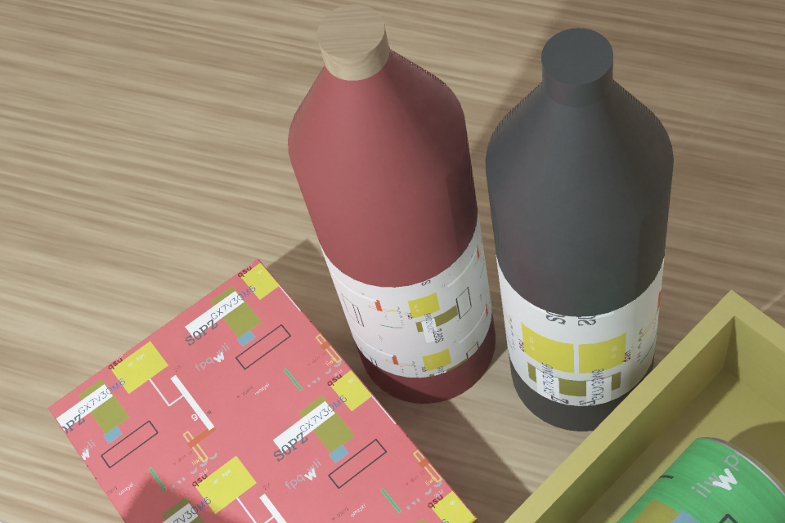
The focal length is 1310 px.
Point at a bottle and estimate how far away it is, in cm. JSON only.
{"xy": [395, 211], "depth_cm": 61.9}
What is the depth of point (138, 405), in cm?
77.6
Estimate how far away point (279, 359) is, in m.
0.779
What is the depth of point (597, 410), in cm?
76.8
